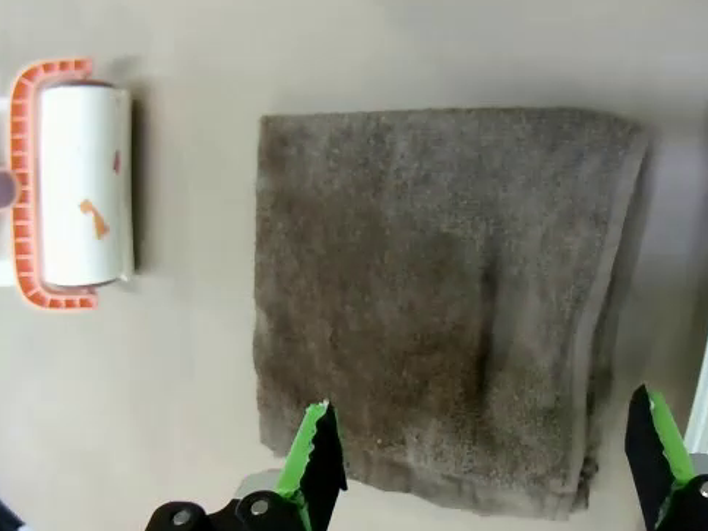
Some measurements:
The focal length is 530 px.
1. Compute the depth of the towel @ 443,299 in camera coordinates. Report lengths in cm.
It's 19.9 centimeters away.
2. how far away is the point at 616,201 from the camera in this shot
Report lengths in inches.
I'd say 6.0 inches.
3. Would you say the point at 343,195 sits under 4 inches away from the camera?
no
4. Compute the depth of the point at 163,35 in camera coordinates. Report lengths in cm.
Roughly 26.2 centimeters from the viewpoint.
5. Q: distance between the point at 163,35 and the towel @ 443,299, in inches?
About 8.1 inches, straight-line.
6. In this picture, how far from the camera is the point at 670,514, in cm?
I'd estimate 7.4 centimeters.
